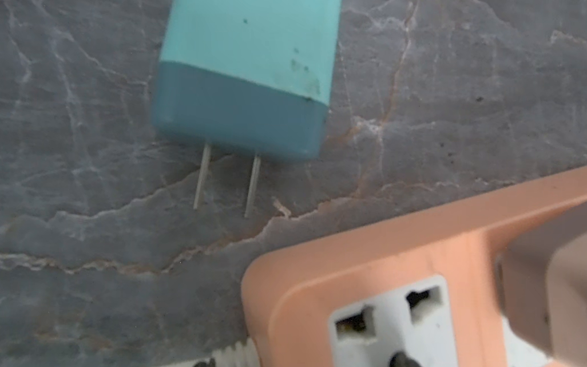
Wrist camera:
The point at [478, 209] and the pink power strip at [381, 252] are 4 cm apart.
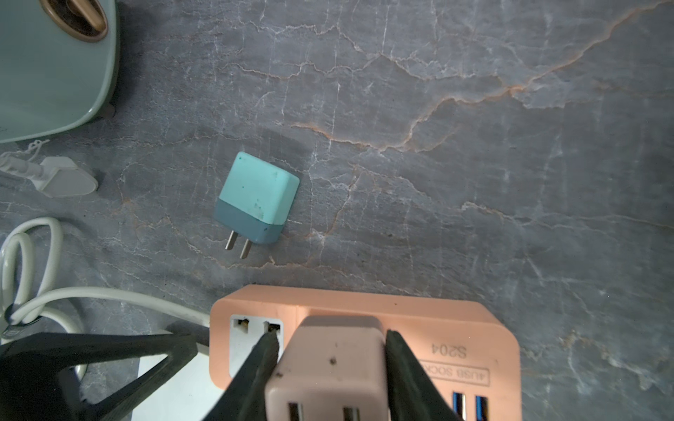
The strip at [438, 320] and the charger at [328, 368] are 6 cm apart.
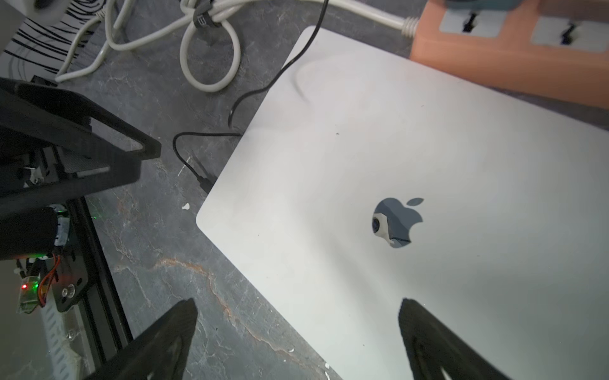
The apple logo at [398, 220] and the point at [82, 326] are 38 cm apart.
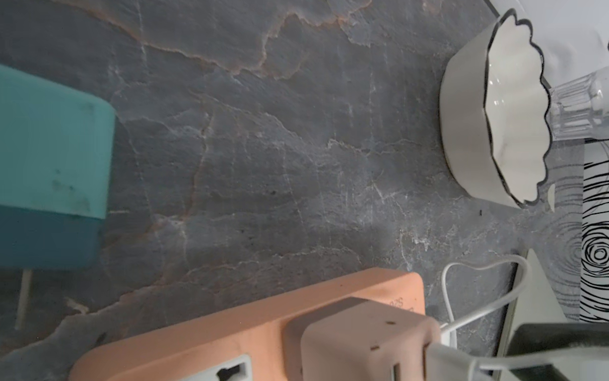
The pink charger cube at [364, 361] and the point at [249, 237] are 8 cm apart.
